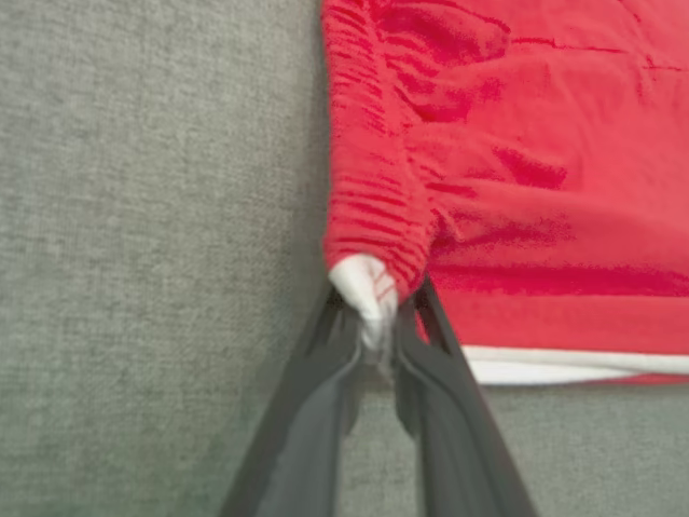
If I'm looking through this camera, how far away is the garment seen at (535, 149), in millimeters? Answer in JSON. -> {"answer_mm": 164}
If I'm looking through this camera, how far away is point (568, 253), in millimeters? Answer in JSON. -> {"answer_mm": 149}
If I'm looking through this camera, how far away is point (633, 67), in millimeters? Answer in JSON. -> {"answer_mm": 219}
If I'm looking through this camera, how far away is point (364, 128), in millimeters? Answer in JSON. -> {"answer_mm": 123}
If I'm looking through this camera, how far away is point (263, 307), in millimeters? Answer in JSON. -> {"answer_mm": 110}
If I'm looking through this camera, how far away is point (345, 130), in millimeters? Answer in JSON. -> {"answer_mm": 122}
